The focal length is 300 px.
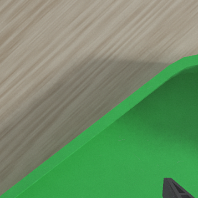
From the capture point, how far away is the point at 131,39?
10.82 inches

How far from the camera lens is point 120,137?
0.264m

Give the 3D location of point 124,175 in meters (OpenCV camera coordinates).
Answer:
(0.022, 0.066, 0.261)

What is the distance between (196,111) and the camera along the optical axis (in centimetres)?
26.2

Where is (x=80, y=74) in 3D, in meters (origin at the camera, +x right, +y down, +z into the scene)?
(-0.018, -0.023, 0.275)

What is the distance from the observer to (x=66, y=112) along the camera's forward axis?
0.272 meters

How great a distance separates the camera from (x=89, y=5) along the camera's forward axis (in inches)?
11.04

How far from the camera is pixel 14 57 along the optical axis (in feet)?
0.919

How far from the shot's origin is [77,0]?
0.924 feet

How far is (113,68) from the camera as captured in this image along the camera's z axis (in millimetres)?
273

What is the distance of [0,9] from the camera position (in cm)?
28.6

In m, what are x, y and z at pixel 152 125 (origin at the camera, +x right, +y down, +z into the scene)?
(0.046, 0.023, 0.263)
